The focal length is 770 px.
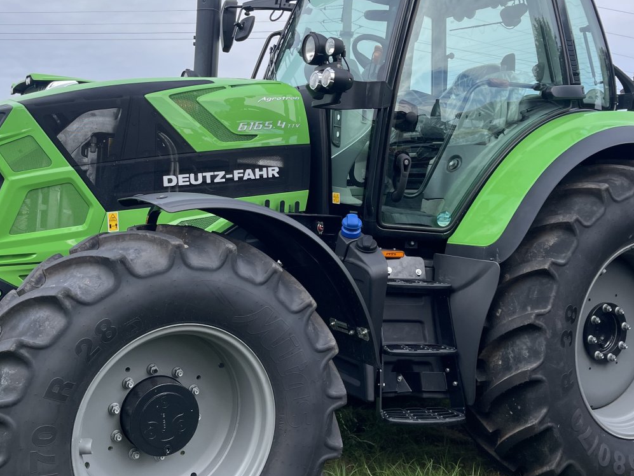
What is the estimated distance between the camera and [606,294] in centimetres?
381

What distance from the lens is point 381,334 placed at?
3.17 metres

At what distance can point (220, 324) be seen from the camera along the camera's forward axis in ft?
8.64

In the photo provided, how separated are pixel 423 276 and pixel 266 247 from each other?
0.80 m

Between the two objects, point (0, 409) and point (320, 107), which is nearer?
point (0, 409)

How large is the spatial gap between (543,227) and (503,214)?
20 cm

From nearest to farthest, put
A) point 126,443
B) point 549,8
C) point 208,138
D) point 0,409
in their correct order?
point 0,409 < point 126,443 < point 208,138 < point 549,8

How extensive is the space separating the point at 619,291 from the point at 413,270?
111 centimetres

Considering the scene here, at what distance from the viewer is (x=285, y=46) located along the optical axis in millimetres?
4041

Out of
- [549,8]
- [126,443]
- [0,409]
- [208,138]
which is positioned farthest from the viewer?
[549,8]

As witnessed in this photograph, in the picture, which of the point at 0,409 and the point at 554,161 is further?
the point at 554,161

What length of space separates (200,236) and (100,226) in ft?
2.03

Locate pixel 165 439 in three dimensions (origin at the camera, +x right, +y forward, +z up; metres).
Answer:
(-0.51, 2.61, -0.68)

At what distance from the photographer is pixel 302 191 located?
3.61 metres

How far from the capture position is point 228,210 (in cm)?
274

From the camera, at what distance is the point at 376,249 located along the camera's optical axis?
3249 mm

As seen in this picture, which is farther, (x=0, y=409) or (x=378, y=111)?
(x=378, y=111)

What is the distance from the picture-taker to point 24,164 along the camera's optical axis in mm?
3001

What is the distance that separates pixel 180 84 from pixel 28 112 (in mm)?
647

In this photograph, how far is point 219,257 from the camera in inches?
104

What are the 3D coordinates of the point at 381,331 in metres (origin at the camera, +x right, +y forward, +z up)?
(0.27, 3.23, -0.39)

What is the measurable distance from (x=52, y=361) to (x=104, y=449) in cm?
46

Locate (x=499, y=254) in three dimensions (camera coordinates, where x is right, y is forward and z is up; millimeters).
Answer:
(773, 3323, -67)
